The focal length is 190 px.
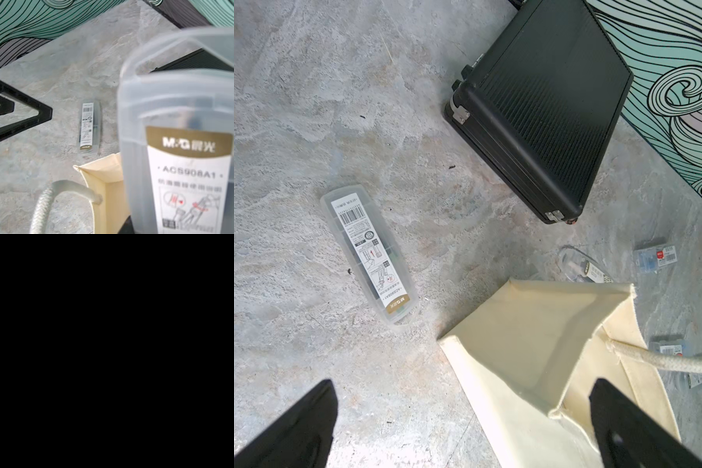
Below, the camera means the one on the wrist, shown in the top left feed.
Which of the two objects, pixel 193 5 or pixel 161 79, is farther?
pixel 193 5

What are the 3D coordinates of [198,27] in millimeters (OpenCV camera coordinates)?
(273, -288, 614)

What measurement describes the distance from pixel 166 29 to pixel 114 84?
27.4 cm

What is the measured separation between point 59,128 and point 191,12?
1.691 ft

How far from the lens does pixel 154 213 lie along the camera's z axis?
7.1 cm

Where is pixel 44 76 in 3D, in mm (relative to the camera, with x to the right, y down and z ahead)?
(-173, -98, 588)

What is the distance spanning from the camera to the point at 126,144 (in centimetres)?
6.9

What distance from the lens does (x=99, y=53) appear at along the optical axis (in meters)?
0.611

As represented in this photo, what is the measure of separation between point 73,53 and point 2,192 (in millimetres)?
352

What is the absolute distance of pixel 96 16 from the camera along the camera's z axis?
691 millimetres

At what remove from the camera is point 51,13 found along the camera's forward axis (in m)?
0.672

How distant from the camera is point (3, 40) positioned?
64.6cm

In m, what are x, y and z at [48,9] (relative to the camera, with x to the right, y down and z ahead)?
(-0.184, -0.293, 0.661)

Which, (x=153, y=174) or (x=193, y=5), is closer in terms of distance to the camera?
(x=153, y=174)

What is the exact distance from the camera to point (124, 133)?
6.9 cm

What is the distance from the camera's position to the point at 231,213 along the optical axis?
0.058 m

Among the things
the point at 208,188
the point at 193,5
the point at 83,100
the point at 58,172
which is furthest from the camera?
the point at 193,5

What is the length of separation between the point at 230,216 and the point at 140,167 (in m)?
0.035

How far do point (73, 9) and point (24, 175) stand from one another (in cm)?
48.9

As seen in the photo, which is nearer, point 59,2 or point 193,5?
point 193,5

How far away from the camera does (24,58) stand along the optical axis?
0.627m

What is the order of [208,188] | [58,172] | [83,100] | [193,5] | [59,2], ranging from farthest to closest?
1. [59,2]
2. [193,5]
3. [83,100]
4. [58,172]
5. [208,188]

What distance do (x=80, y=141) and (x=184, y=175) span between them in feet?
1.456
